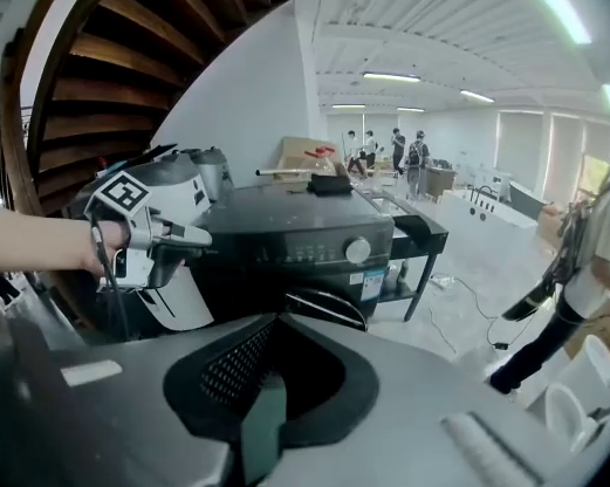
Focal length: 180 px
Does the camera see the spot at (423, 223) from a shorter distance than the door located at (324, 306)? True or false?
false
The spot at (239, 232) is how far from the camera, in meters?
0.413 m
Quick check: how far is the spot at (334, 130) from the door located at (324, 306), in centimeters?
585.1 cm
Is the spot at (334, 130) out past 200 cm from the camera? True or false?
true
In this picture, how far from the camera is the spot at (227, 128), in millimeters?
1371 mm
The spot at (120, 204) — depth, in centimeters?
15.5 cm
